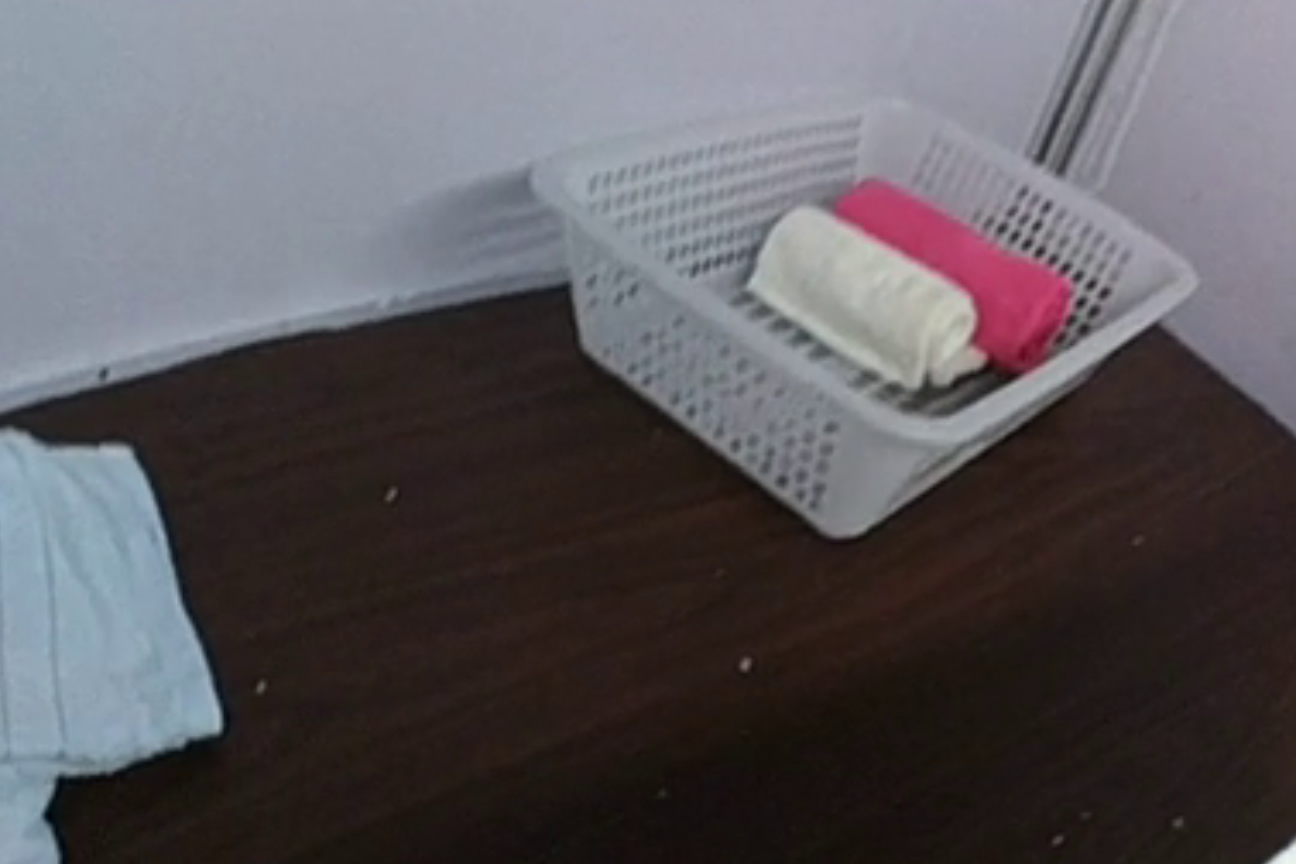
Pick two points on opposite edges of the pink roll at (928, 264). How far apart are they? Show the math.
Physical size ≈ 15.8 cm
Edges: (834, 214), (1055, 333)
Size in the image = √((1055 − 834)² + (333 − 214)²) = 251 px
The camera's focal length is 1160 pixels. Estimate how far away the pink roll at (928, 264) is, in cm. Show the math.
Depth = focal length × physical size / size in the image = 1160 × 15.8 / 251 = 73.0 cm
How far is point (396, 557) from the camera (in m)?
0.476
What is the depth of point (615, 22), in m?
0.590
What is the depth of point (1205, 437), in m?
0.751
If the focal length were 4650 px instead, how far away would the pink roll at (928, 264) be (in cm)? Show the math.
Depth = focal length × physical size / size in the image = 4650 × 15.8 / 251 = 292.7 cm
